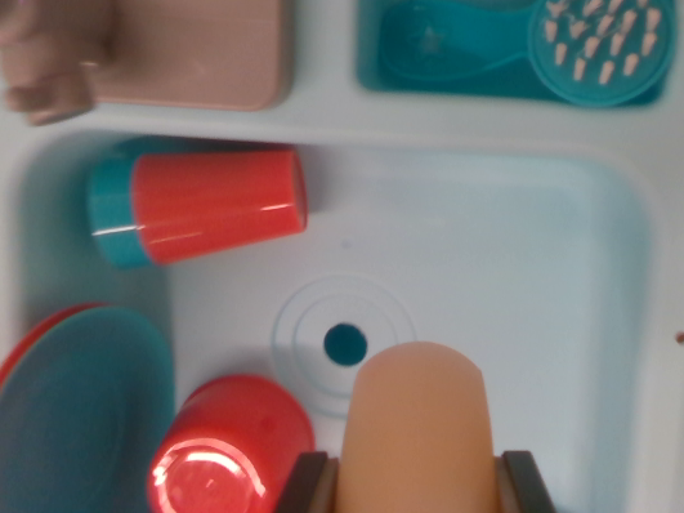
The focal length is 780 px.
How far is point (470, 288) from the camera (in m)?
0.307
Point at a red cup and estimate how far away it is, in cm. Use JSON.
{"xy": [238, 435], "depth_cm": 28.3}
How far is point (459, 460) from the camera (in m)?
0.140
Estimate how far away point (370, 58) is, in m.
0.252
